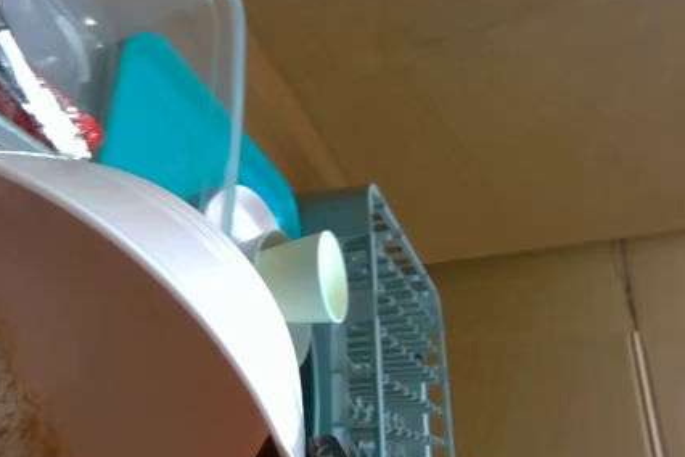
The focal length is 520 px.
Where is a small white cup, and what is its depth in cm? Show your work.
Position in the image: (298, 264)
Edges: (294, 242), (313, 321)
Size in the image = √((313 − 294)² + (321 − 242)²) = 81 px
Real size ≈ 6.6 cm
Depth = focal length × real size / size in the image = 520 × 6.6 / 81 = 42.4 cm
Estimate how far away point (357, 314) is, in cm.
54.7
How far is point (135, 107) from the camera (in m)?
0.364
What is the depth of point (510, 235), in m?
1.060
